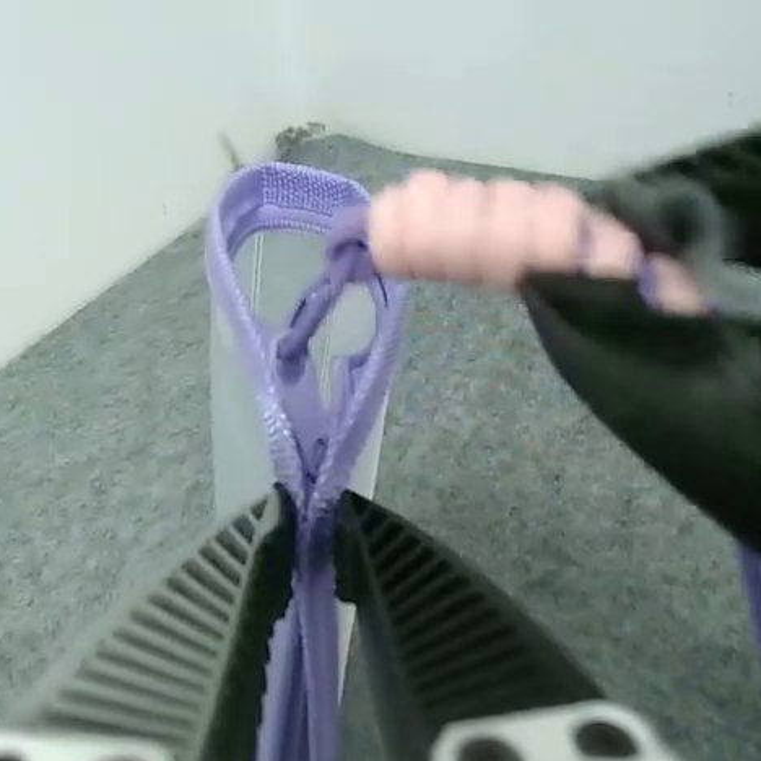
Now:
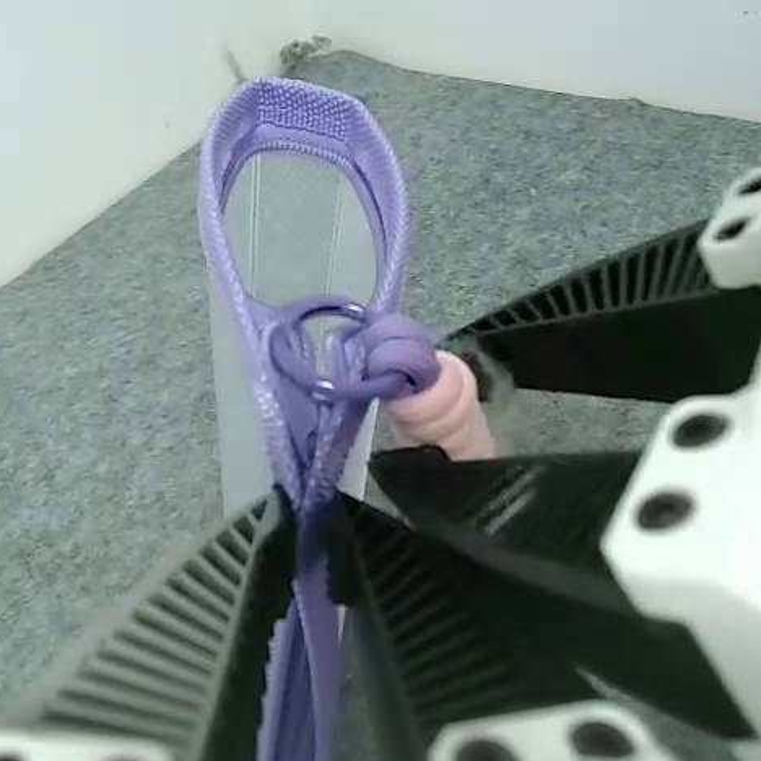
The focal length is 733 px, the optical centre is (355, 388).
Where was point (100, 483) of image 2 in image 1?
[87, 581]
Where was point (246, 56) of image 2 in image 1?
[242, 142]
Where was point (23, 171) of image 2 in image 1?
[19, 258]
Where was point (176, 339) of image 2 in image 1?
[169, 426]
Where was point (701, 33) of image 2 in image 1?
[688, 117]
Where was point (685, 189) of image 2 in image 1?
hidden
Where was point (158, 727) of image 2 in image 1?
on the gripper
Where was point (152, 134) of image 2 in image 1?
[149, 218]
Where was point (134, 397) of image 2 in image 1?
[124, 488]
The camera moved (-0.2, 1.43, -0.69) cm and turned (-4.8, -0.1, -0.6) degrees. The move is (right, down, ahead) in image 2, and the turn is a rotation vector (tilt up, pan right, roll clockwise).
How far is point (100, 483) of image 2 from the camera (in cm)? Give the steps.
Match in image 1: (87, 581)
Lens distortion: small
With the camera's turn undone = (87, 581) rotated by (4.8, 0.1, 0.6) degrees = (92, 514)
Shift in y = 514 − 483 = 31 px
Pixels from centre = 514 − 388 = 126 px
Depth = (focal length × move down − pixels from centre × move ahead) / shift = (733 × 1.43 − 126 × (-0.69)) / 31 = (1048.19 − (-86.94)) / 31 = 1135.13 / 31 = 36.6 cm
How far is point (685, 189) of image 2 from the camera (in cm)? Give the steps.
Match in image 1: hidden, so can't triangulate
Depth ≈ 48.8 cm
